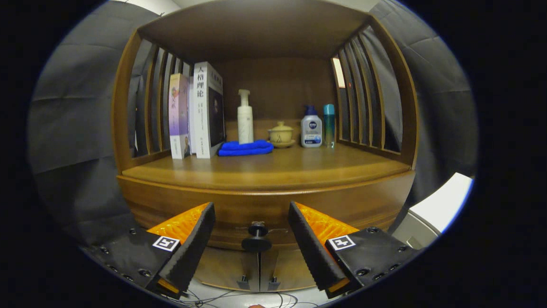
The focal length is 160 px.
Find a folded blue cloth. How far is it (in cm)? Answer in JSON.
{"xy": [246, 148], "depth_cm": 37.4}
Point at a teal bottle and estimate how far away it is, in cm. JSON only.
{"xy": [328, 124], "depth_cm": 42.2}
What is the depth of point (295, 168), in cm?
24.9
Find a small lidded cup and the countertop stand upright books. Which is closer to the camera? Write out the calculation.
Small lidded cup: at (282, 134), depth ≈ 43.0 cm
Countertop stand upright books: at (198, 111), depth ≈ 33.5 cm
Compare the depths: 33.5 < 43.0
Closer: countertop stand upright books
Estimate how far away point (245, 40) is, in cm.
35.8
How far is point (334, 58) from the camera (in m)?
0.421
